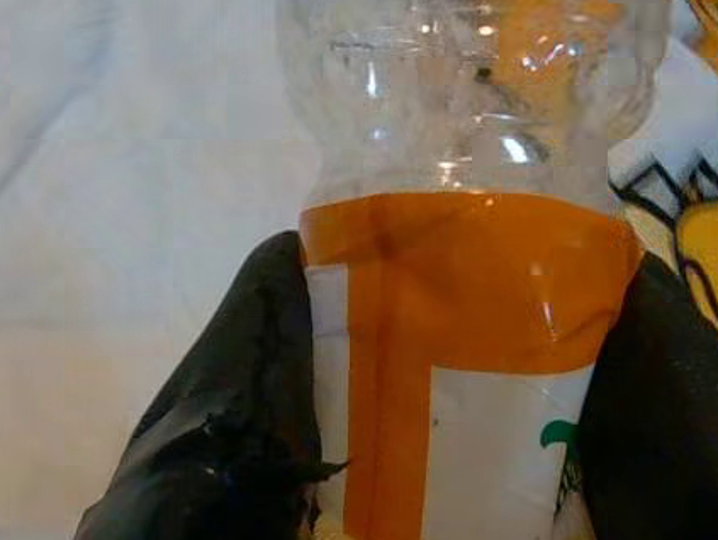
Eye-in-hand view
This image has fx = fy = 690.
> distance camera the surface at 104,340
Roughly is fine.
About 0.22 metres.
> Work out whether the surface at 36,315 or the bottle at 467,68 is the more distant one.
That would be the surface at 36,315.
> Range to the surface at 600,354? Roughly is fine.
Roughly 0.07 metres.
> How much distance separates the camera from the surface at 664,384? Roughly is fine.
0.06 metres or so.
